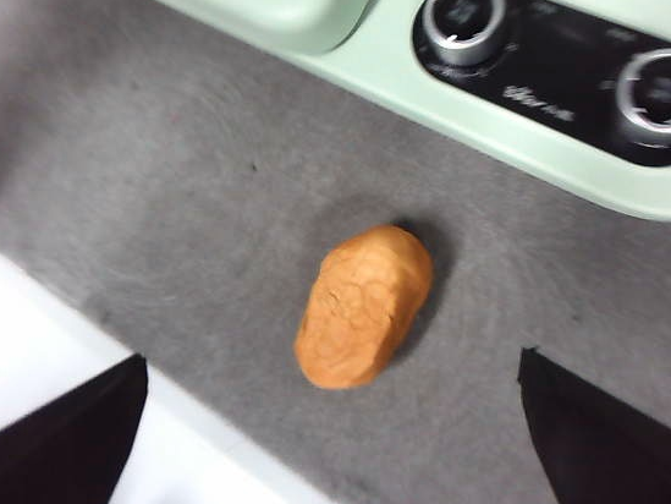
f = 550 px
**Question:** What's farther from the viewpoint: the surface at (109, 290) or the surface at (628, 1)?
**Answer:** The surface at (109, 290)

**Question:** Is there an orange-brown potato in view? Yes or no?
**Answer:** Yes

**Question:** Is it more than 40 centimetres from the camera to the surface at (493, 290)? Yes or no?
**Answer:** No

